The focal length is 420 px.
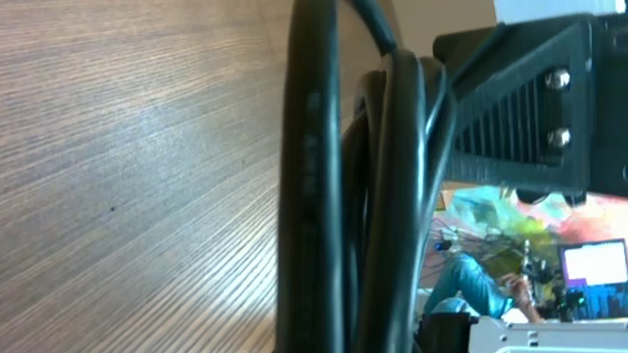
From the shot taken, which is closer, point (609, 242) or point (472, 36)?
point (472, 36)

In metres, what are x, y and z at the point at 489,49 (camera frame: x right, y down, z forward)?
(0.061, -0.044, 0.140)

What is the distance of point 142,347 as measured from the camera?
0.312m

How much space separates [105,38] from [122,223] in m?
0.134

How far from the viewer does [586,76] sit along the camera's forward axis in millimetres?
135

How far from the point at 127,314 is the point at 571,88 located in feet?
0.995

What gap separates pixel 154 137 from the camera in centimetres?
33.7

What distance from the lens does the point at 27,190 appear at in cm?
26.2

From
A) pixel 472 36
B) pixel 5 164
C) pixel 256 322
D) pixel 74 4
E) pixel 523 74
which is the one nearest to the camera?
pixel 523 74

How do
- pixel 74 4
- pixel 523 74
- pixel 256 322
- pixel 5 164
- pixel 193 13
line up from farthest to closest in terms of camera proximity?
pixel 256 322 > pixel 193 13 > pixel 74 4 > pixel 5 164 > pixel 523 74

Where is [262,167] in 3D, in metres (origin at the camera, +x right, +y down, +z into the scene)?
(-0.052, -0.010, 0.444)

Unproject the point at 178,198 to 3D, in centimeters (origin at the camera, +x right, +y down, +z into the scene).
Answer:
(-10.8, 1.7, 35.1)

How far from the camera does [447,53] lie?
165 millimetres

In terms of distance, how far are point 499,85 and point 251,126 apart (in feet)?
1.089

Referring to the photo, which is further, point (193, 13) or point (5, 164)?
point (193, 13)

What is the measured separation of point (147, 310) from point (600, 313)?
2.545m

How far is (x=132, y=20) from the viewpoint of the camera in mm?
331

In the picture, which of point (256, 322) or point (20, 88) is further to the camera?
point (256, 322)

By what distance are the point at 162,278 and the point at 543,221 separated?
2.471 meters

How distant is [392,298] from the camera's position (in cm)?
6.7

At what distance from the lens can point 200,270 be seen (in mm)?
363

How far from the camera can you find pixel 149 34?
0.343 metres

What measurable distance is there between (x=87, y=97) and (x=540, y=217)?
99.51 inches
